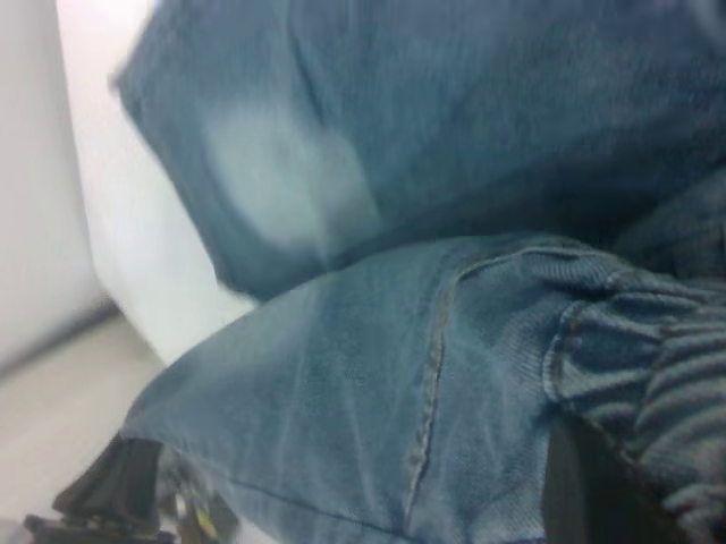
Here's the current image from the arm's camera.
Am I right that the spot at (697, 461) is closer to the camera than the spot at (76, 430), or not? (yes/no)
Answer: Yes.
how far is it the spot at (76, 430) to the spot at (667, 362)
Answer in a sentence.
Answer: It's about 104.0 centimeters.
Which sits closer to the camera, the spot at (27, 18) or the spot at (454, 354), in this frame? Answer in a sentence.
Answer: The spot at (454, 354) is the nearer one.
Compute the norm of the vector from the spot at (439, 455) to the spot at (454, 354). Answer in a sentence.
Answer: My estimate is 2.7 centimeters.
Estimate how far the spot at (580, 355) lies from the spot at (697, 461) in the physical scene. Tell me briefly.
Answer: Close to 3.2 centimeters.
